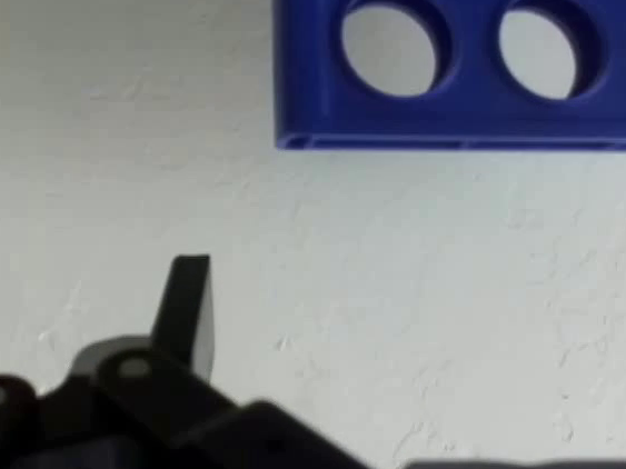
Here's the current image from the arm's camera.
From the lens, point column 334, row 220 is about 11.6 inches away.
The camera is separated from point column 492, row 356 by 12.5 inches.
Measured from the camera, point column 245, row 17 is 11.1 inches away.
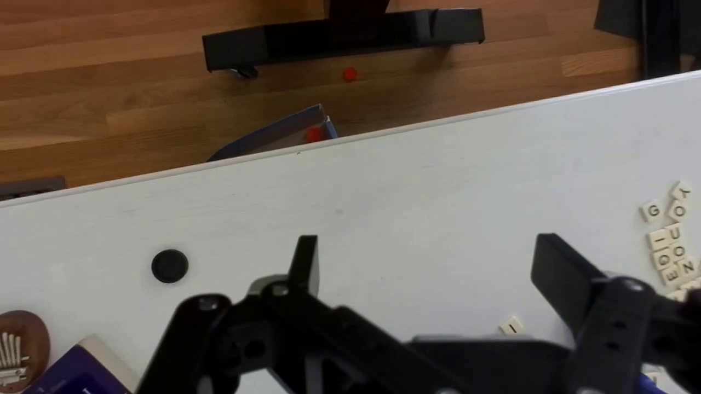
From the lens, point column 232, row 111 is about 39.4 inches away.
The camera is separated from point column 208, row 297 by 4.3 inches.
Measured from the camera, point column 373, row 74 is 40.7 inches away.
